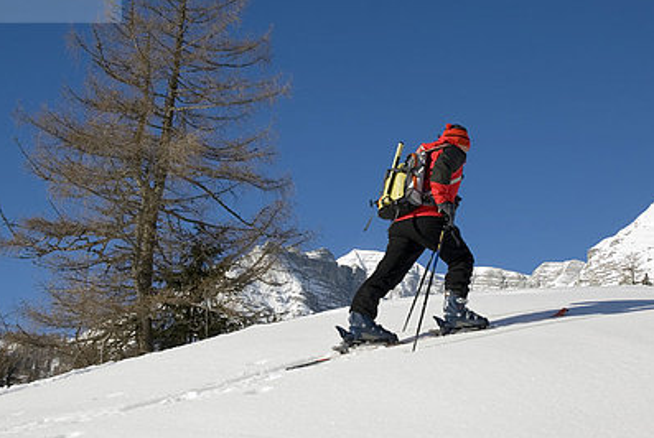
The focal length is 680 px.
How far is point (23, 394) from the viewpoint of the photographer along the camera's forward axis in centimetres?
581

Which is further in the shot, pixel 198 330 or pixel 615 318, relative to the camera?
pixel 198 330

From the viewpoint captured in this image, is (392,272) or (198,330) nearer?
(392,272)

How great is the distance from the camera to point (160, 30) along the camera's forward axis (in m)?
14.4

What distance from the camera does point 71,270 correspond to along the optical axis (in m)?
13.6

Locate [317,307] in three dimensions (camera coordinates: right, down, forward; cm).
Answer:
(-28, 254, 1959)

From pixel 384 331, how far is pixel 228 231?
8.65 meters

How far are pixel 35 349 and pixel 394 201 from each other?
10.5m

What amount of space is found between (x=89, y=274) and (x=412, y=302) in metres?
8.10

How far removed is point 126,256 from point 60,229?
1.33 m

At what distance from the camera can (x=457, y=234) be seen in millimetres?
6002

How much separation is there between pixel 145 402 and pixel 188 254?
31.8 feet

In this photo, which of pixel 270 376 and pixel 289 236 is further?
pixel 289 236

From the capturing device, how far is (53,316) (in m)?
13.4

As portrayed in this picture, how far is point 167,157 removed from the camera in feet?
42.5

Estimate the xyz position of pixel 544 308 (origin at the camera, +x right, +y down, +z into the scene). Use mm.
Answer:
(2337, 966, 7169)

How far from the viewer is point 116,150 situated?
1333 centimetres

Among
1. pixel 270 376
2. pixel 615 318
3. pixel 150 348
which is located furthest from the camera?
pixel 150 348

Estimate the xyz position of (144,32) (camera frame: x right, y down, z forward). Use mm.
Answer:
(-3705, -3797, 14146)

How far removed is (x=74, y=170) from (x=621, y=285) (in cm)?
999

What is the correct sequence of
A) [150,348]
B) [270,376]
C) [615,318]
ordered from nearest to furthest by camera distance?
[270,376] → [615,318] → [150,348]

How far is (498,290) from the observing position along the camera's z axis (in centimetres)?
1000

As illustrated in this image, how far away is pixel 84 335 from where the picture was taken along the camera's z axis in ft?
43.8
